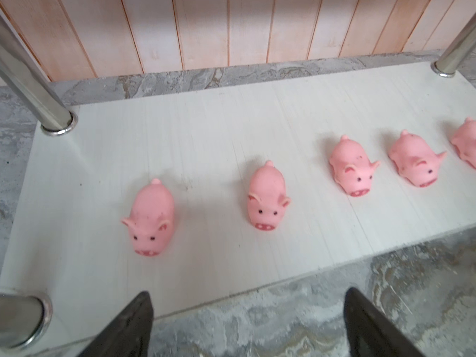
**Question:** If the pink pig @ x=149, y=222 slid straight away from the gripper, which way would it move across this image, left or right?
**Answer:** left

**Question:** Should a planner that only sees the left half of the picture be able to grasp the pink pig?
**Answer:** yes

